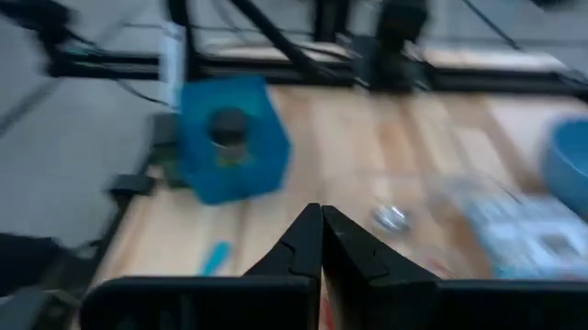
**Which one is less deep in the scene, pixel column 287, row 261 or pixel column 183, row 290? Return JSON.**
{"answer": "pixel column 183, row 290"}

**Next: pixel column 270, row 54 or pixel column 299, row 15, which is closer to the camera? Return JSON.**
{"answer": "pixel column 270, row 54"}

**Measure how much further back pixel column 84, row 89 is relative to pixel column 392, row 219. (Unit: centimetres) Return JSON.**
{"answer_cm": 167.9}

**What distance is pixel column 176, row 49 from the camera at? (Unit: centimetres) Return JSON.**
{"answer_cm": 48.1}

